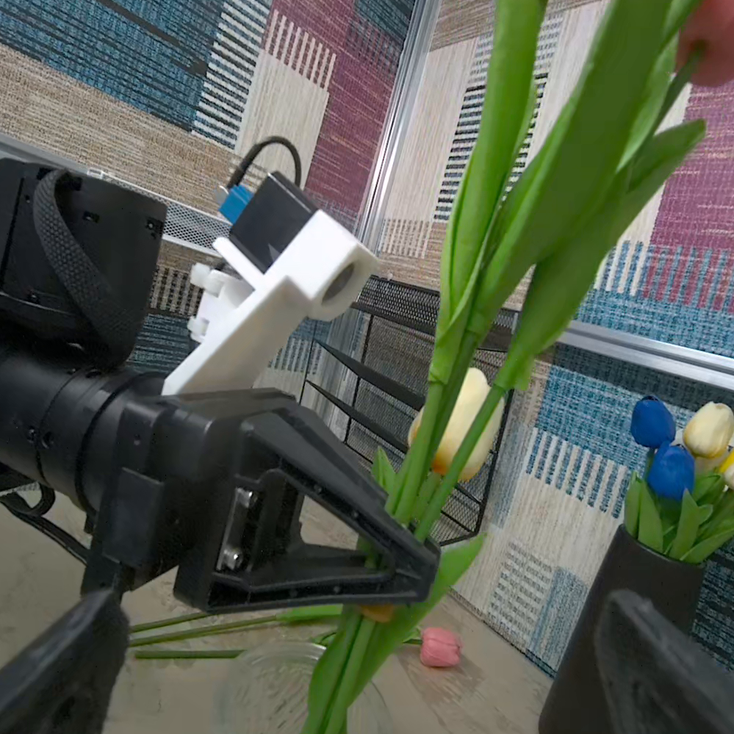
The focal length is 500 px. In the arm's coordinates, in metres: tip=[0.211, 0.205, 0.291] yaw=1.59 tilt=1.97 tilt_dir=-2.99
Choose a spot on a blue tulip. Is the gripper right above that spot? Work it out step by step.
Blue tulip: pixel (671, 473)
Where the gripper would land: below the picture
Offset right in the picture ≈ 0.265 m
Offset up in the picture ≈ 0.310 m
Picture right, in the arm's axes = (cos(yaw), sin(yaw)) = (cos(1.59), sin(1.59)) = (-0.019, 1.000)
Picture up, in the arm's axes = (-sin(yaw), cos(yaw)) = (-1.000, -0.019)
Move = offset right × picture right + offset up × picture up = 0.265 × (-0.019, 1.000) + 0.310 × (-1.000, -0.019) = (-0.315, 0.259) m
Target = tip + move = (0.211, 0.205) + (-0.315, 0.259) = (-0.104, 0.464) m
Distance to move = √((-0.315)² + 0.259²) = 0.408 m
Lined up (within 0.02 m)? 0.408 ≥ 0.02, so no
